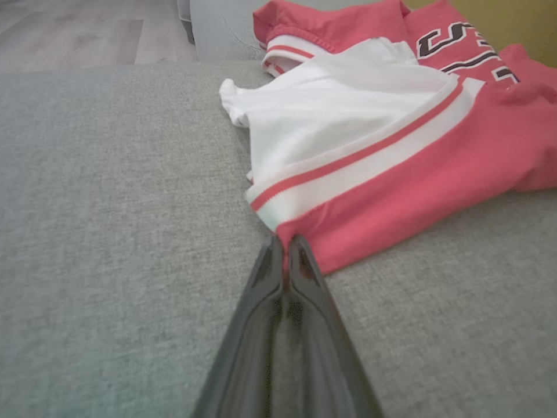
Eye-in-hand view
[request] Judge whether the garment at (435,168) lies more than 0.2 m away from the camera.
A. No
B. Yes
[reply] A. No
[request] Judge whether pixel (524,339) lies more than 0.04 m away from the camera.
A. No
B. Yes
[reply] B. Yes
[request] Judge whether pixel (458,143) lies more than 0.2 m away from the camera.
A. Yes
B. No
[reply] B. No
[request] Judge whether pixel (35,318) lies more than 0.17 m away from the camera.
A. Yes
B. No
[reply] B. No
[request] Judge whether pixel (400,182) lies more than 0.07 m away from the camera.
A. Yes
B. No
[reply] A. Yes
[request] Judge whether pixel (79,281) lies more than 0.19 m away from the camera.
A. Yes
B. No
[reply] B. No
